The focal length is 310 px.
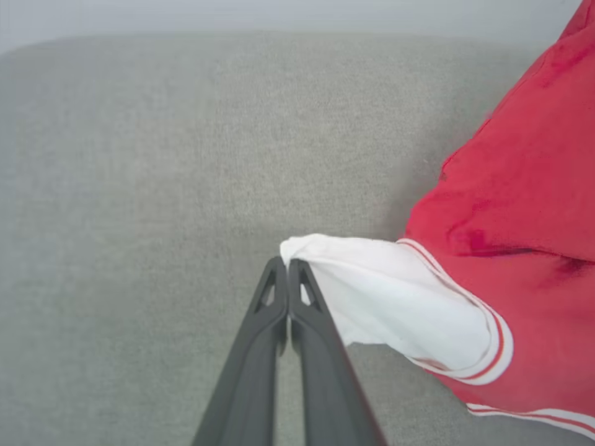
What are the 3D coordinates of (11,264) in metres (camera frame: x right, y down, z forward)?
(-0.219, 0.032, 0.223)

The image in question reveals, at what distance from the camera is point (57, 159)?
0.259 meters

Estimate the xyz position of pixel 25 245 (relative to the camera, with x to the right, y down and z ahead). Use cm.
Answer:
(-21.3, 1.8, 22.9)

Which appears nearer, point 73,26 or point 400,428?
point 400,428

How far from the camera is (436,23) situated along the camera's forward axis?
53.3 cm

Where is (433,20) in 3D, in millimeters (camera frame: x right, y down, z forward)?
(244, -364, 530)

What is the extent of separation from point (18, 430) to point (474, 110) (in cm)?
46.6

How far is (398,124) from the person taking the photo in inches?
11.66

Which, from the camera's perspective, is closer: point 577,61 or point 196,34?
point 577,61

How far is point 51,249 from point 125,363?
0.352ft

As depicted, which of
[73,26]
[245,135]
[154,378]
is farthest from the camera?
[73,26]

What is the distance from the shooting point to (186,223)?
0.798ft

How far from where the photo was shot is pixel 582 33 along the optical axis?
205 millimetres

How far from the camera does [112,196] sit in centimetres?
24.7

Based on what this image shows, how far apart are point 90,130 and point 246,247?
186 mm

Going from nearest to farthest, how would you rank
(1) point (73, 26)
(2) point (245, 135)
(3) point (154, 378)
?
(3) point (154, 378)
(2) point (245, 135)
(1) point (73, 26)

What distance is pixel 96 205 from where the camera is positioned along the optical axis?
0.799 ft

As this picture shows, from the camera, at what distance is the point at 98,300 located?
0.219 m

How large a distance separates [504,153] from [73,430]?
35.2 cm

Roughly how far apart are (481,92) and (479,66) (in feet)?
0.158

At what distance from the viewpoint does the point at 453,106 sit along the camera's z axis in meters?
0.315

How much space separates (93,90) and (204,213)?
0.599 feet

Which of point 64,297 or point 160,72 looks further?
point 160,72
